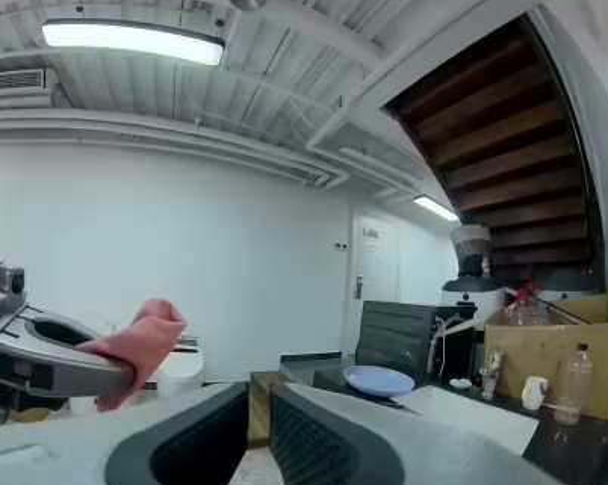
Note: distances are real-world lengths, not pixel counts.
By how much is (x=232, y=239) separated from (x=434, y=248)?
383.5 cm

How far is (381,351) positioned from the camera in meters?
1.31

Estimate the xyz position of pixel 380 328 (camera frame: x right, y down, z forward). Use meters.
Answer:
(0.491, 0.526, 1.371)

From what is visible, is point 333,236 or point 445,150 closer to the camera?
point 445,150

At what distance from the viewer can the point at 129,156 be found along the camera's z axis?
6.267 feet

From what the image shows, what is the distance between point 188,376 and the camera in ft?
4.48

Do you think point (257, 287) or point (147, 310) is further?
point (257, 287)

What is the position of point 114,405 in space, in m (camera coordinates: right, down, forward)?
(-0.133, 0.116, 0.104)

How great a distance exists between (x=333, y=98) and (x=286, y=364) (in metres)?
2.82

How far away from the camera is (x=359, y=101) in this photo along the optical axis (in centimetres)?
174.9

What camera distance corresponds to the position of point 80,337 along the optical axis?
0.405 ft

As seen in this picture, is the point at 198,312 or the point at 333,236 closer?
the point at 198,312

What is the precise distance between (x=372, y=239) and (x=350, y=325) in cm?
130.5

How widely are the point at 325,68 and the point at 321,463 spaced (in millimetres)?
2230

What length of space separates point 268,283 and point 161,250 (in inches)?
47.20

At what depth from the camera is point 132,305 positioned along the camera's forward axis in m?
1.73

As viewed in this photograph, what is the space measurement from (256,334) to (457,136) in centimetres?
274.1

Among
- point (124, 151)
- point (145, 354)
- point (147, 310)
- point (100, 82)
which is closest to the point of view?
point (145, 354)

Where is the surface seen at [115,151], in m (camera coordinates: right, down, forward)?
(-1.878, -1.012, 1.838)

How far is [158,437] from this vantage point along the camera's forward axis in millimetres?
39

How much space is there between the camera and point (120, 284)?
170.5 cm

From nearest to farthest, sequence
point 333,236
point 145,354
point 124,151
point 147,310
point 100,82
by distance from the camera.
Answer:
point 145,354, point 147,310, point 100,82, point 124,151, point 333,236

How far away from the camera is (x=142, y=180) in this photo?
6.420 feet
